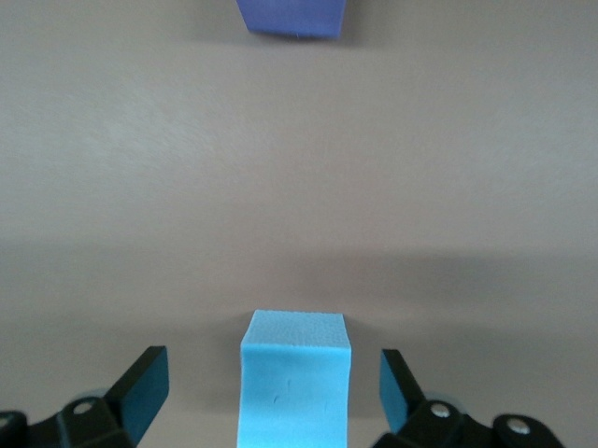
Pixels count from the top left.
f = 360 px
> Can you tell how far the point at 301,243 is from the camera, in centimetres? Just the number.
24.2
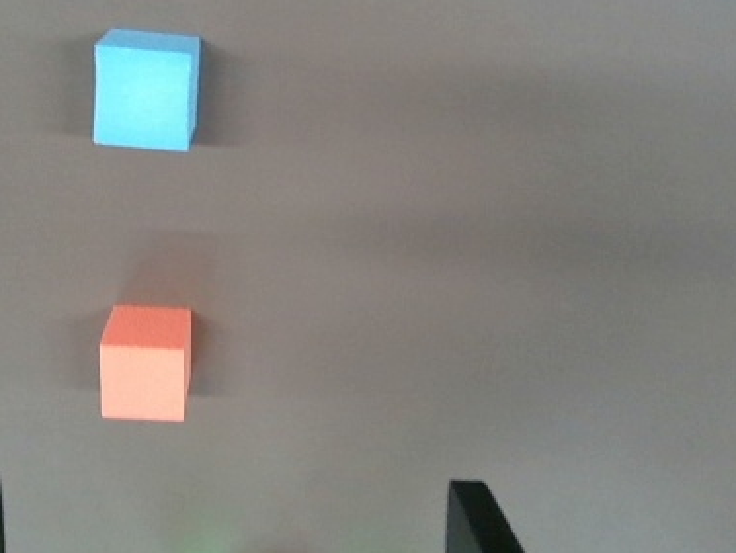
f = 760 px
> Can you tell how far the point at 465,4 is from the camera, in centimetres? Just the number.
49.8
